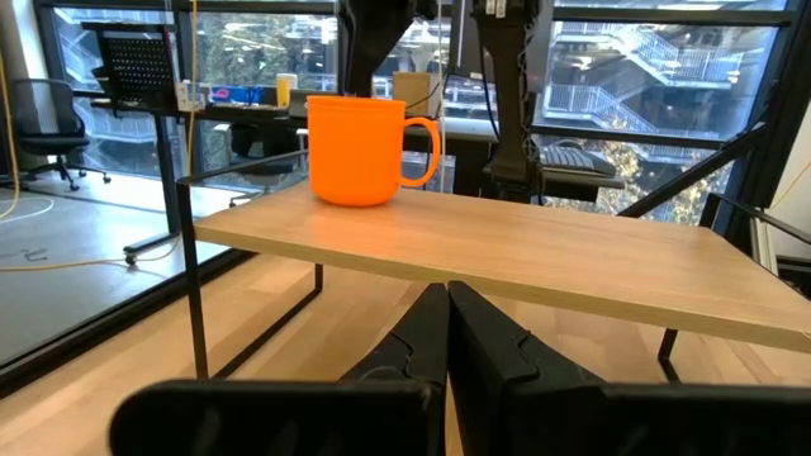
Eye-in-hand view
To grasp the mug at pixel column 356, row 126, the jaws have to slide left.
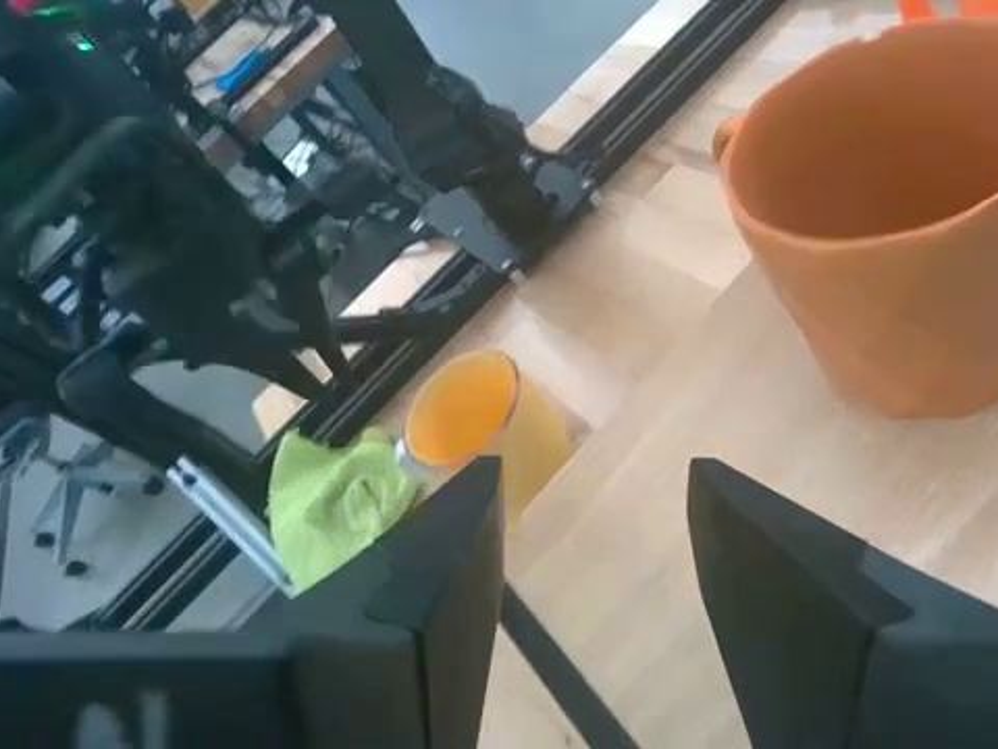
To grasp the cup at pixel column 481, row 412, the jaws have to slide left.
